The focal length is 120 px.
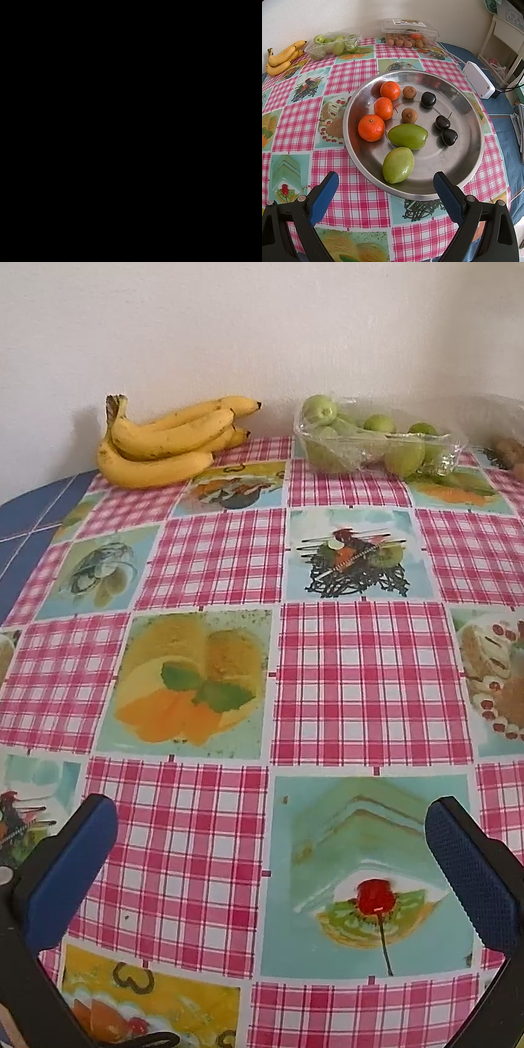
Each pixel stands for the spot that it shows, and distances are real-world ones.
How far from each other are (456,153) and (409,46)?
362mm

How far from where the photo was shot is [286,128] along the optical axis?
0.639ft

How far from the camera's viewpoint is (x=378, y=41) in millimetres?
369

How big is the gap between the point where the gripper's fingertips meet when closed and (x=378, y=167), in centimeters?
4.2

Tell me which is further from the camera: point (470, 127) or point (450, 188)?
point (470, 127)

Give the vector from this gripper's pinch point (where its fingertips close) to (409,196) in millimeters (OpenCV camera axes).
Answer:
(27, 32, 2)

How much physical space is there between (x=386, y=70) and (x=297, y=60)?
413 millimetres

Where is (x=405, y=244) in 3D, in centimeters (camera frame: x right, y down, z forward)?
(2.1, 15.8, 11.9)

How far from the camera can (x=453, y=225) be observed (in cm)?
13.1

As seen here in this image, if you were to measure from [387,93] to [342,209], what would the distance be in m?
0.20

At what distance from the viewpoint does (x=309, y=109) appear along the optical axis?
0.714ft

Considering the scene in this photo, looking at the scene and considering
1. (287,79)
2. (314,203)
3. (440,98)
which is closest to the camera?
(314,203)

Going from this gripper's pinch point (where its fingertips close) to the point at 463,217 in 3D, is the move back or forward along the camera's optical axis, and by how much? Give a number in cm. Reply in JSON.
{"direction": "back", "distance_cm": 7.4}

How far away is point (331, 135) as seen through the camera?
0.637 ft

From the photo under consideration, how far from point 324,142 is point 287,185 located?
0.11m

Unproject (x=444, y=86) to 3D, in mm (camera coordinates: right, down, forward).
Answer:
(107, -94, 231)

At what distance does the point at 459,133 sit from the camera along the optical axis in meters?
0.21

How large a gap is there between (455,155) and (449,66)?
27.3 centimetres

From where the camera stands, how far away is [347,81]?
257mm

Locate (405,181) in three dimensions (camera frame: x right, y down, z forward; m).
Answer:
(0.018, 0.069, 0.158)

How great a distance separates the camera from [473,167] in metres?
0.15

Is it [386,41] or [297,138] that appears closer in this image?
[297,138]

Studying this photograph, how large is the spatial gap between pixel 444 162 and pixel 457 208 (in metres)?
0.13

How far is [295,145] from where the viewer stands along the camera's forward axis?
0.589ft

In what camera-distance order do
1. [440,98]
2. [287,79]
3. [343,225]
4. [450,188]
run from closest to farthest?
[450,188] < [343,225] < [440,98] < [287,79]

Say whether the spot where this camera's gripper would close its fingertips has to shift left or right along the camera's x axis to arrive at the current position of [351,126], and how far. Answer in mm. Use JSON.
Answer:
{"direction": "left", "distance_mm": 54}

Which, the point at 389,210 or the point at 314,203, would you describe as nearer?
the point at 314,203
